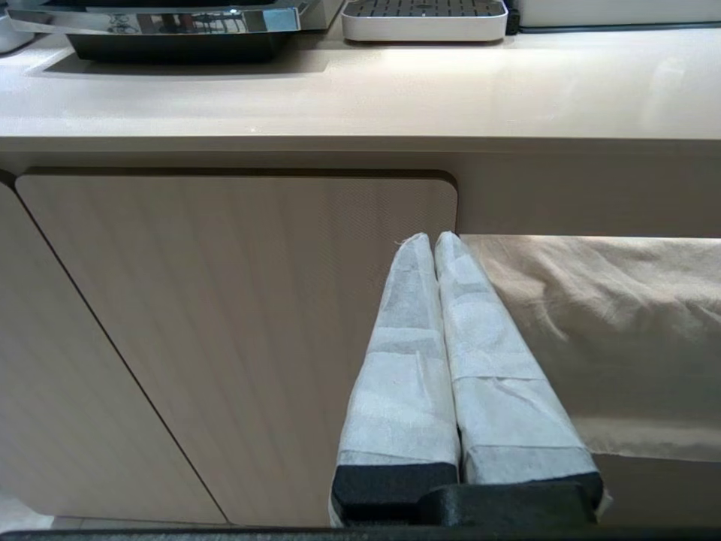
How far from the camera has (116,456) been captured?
33.46 inches

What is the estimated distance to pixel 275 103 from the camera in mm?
456

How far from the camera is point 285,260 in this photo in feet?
1.607

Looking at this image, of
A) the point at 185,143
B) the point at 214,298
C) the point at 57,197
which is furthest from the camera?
the point at 214,298

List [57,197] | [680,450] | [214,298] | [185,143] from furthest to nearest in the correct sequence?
[680,450]
[214,298]
[57,197]
[185,143]

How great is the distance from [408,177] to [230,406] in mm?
449

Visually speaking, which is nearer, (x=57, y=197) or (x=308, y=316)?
(x=57, y=197)

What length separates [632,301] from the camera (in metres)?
0.680

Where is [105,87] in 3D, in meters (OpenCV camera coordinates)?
(-0.254, -0.183, 0.506)

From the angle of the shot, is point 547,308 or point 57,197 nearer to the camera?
point 57,197

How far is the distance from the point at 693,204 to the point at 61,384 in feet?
2.623

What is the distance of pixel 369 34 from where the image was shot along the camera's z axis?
558 mm

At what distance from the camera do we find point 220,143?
1.365ft

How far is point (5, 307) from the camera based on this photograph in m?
0.600

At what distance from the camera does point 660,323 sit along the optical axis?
0.674 m

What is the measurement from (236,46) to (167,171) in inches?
6.84

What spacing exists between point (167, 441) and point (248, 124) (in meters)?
0.579

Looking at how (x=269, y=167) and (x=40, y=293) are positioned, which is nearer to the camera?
(x=269, y=167)

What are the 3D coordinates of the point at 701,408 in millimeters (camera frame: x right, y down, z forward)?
(517, 209, 700)

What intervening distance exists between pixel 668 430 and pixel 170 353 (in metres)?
0.715

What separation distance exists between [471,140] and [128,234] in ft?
1.104

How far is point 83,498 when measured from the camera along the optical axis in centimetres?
100.7

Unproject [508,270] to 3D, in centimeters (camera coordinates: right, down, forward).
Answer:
(22.4, -0.1, 72.4)
